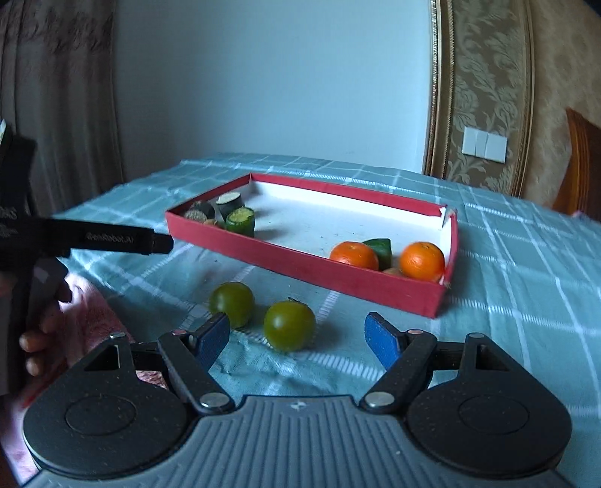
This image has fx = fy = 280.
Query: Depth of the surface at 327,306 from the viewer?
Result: Around 22.6 centimeters
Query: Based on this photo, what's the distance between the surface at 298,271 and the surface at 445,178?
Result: Around 77.0 centimeters
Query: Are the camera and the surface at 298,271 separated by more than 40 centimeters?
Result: No
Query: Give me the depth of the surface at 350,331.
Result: Around 20.0 centimeters
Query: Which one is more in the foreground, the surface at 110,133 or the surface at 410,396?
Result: The surface at 410,396
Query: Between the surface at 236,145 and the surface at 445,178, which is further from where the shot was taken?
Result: The surface at 236,145
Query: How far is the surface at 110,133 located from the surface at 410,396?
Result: Around 130.9 centimeters
